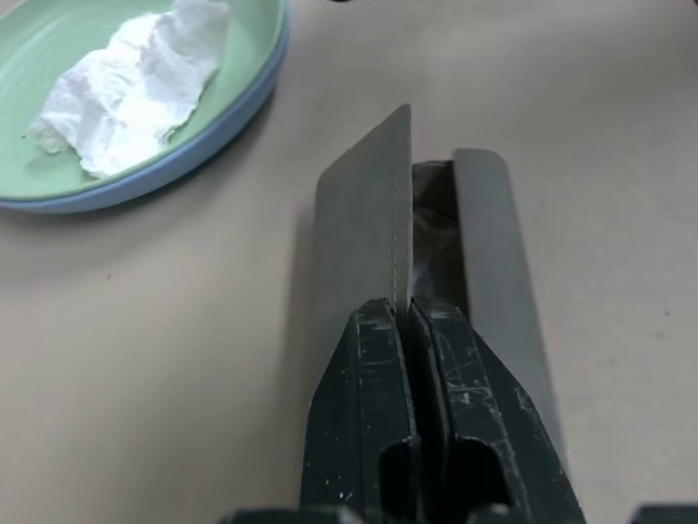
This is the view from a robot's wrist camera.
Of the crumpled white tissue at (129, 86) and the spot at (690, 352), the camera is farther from the crumpled white tissue at (129, 86).
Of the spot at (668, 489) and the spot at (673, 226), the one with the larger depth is the spot at (673, 226).
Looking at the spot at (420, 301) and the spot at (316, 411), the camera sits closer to the spot at (316, 411).
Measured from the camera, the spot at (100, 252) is 20 centimetres away.
